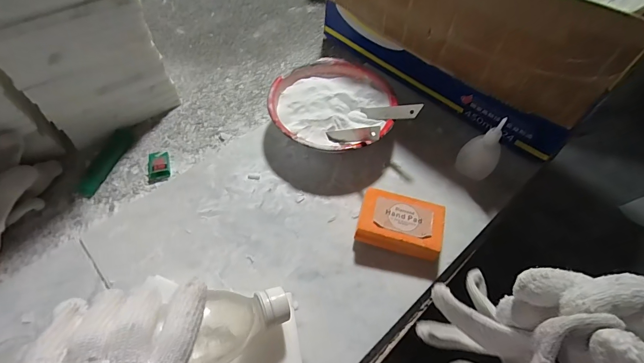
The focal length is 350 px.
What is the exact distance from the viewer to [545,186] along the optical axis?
4.435ft

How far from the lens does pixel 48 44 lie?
37.5 centimetres

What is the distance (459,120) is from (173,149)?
0.408m

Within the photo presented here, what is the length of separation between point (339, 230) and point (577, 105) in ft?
1.000

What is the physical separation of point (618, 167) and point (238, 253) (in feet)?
5.331

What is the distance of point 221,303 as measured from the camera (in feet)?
0.946

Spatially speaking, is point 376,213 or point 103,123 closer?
point 376,213

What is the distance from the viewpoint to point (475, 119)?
498 mm

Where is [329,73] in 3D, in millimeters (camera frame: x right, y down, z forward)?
(11, -159, 515)

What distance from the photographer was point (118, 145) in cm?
48.4

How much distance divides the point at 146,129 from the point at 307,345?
373 millimetres

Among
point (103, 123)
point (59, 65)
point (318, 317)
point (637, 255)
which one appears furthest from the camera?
point (637, 255)

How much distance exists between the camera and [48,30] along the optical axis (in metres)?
0.367

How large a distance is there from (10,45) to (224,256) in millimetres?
304

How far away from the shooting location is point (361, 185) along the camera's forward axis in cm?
44.7

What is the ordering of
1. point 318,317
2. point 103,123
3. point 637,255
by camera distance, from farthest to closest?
point 637,255, point 103,123, point 318,317

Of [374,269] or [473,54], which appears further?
[473,54]

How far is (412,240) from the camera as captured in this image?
0.374 m

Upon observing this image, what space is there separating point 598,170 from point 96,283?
1752 mm

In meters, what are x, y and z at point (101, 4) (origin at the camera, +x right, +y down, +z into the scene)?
(-0.239, -0.191, 0.379)

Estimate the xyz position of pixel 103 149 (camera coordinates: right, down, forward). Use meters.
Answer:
(-0.299, -0.044, 0.478)

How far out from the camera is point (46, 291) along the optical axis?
1.198 ft

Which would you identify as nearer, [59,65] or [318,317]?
[318,317]
